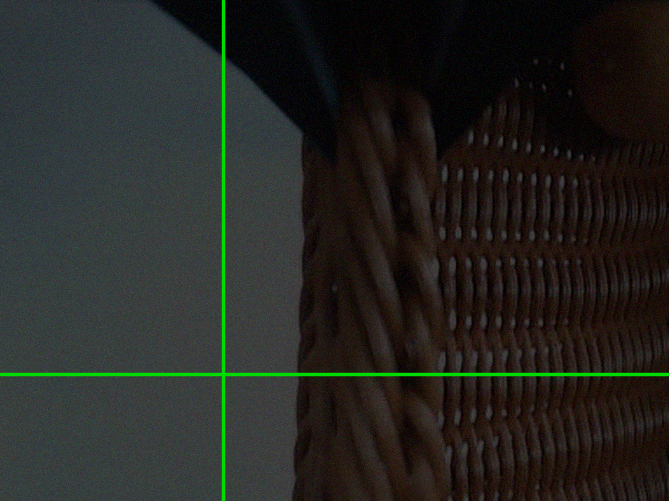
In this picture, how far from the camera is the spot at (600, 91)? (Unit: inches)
7.5

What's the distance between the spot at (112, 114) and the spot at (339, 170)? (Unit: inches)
8.4

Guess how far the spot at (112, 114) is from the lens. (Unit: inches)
11.9

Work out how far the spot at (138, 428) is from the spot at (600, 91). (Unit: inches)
9.9

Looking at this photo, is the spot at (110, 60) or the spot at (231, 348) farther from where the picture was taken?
spot at (231, 348)

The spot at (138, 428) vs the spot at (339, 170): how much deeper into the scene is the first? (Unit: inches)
9.5

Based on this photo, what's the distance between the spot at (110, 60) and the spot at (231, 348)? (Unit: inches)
5.4

